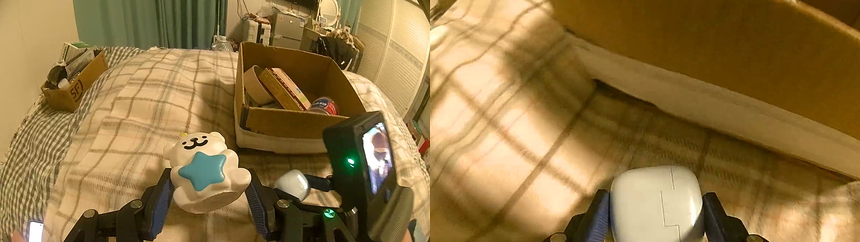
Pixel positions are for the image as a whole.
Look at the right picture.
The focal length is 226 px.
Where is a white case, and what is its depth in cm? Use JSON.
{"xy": [657, 211], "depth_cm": 10.2}
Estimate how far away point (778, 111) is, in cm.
8.5
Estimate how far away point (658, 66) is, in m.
0.094
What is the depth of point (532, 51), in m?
0.139
